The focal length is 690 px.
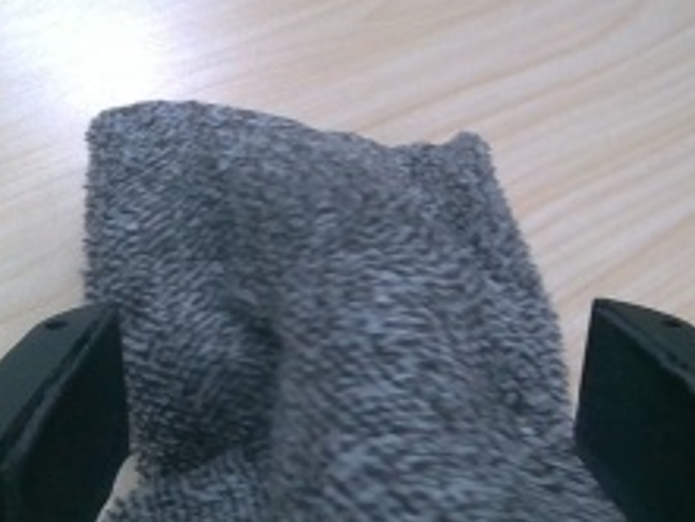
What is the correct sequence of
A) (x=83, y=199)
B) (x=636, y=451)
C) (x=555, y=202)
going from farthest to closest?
(x=555, y=202), (x=83, y=199), (x=636, y=451)

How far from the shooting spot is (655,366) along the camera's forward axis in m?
0.083

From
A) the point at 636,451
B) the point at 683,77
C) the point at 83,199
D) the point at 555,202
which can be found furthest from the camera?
the point at 683,77

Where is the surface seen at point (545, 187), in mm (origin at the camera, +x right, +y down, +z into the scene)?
(59, -22, 212)

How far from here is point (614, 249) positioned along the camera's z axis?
7.80 inches

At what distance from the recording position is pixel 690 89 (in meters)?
0.255

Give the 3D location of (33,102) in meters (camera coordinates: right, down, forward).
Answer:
(-0.099, -0.050, 0.210)

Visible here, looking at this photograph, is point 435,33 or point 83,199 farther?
point 435,33

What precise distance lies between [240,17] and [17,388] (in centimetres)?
21.1

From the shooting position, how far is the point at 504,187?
0.209 m

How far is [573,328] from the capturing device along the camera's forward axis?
7.00 inches

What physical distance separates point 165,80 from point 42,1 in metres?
0.067

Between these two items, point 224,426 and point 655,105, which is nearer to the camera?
point 224,426

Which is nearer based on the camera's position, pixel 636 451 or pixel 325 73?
pixel 636 451

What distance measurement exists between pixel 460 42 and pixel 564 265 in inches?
4.20

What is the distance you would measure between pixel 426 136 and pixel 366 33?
0.059 meters

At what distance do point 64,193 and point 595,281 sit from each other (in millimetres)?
147

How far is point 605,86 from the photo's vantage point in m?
0.250

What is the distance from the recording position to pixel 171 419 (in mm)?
107

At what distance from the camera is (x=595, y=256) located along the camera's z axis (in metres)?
0.195

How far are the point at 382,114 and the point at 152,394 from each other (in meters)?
0.142

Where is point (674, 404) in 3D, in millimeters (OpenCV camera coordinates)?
(37, 16, 80)

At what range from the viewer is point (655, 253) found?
19.9cm
